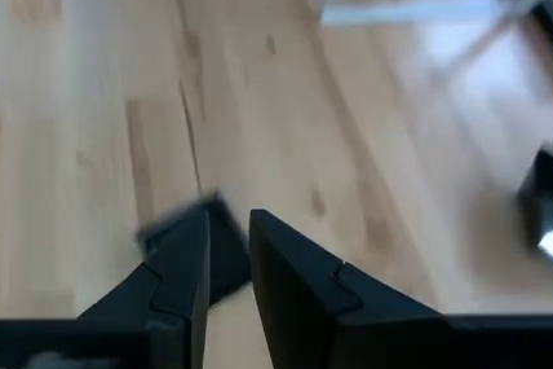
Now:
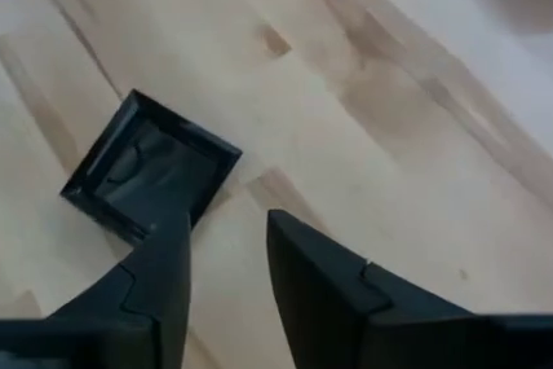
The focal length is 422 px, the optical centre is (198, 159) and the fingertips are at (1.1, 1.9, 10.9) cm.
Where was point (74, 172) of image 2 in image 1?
[144, 224]
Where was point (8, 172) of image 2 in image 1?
[96, 198]
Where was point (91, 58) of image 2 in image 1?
[190, 150]
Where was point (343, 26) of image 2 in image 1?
[365, 220]
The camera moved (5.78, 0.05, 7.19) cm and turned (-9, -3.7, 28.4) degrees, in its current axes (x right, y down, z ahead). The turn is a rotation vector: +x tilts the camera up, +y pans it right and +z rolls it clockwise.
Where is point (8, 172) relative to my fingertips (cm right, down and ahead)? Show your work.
Match in image 1: (96, 198)
Lens distortion: small
With the camera's turn undone = (96, 198) rotated by (9, 3.7, -28.4) degrees = (138, 170)
Parallax in x = 138 - 8 = 130 px
Pixels from centre = 138 - 198 = -60 px
Depth = (focal length * move right - pixels from centre * move ahead) / parallax = (422 * 5.78 - (-60) * 7.19) / 130 = (2439.16 - (-431.4)) / 130 = 2870.56 / 130 = 22.1 cm
Right of the camera = (x - centre x) * depth / focal length = (8 - 198) * 22.1 / 422 = -10.0 cm
Down from the camera = (y - centre y) * depth / focal length = (172 - 159) * 22.1 / 422 = 0.7 cm
Offset = (right, down, depth) - fingertips = (-10.0, 0.7, 22.1) - (1.1, 1.9, 10.9) = (-11.1, -1.2, 11.2) cm
Between the fingers? no
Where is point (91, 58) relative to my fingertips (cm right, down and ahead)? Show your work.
Match in image 1: (190, 150)
Lens distortion: small
With the camera's turn undone = (190, 150) rotated by (9, 3.7, -28.4) degrees = (197, 84)
Parallax in x = 197 - 91 = 106 px
Pixels from centre = 197 - 198 = -1 px
Depth = (focal length * move right - pixels from centre * move ahead) / parallax = (422 * 5.78 - (-1) * 7.19) / 106 = (2439.16 - (-7.19)) / 106 = 2446.35 / 106 = 23.1 cm
Right of the camera = (x - centre x) * depth / focal length = (91 - 198) * 23.1 / 422 = -5.9 cm
Down from the camera = (y - centre y) * depth / focal length = (58 - 159) * 23.1 / 422 = -5.5 cm
Offset = (right, down, depth) - fingertips = (-5.9, -5.5, 23.1) - (1.1, 1.9, 10.9) = (-7.0, -7.4, 12.2) cm
Between the fingers? no
